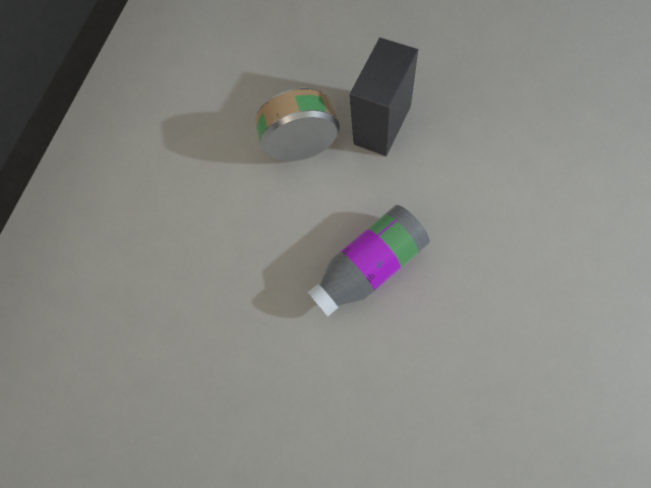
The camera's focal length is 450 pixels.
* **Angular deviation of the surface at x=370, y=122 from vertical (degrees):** 0
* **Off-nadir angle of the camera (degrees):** 19
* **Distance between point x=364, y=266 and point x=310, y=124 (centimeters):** 15
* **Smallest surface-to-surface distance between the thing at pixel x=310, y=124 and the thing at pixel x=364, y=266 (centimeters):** 10
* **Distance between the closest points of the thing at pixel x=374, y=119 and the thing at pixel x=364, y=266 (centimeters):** 7
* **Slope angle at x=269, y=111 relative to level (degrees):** 33
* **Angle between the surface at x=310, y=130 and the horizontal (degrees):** 90
